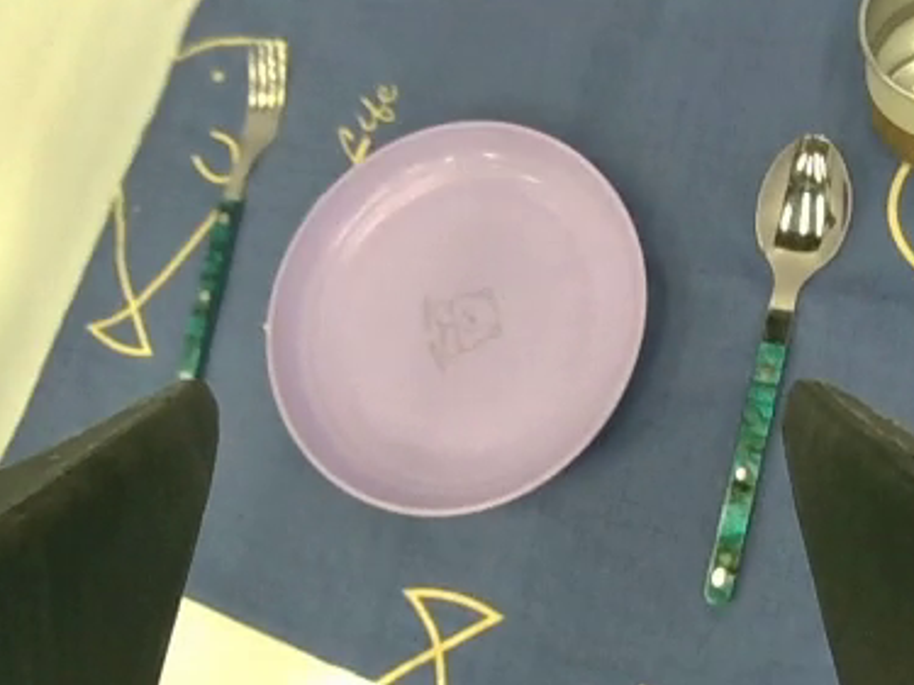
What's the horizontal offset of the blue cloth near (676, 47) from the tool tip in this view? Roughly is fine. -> right by 9 cm
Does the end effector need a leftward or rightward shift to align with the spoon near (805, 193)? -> right
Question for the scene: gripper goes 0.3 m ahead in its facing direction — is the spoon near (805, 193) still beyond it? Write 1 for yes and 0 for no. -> 0
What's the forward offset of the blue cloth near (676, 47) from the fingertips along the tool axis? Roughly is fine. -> around 33 cm
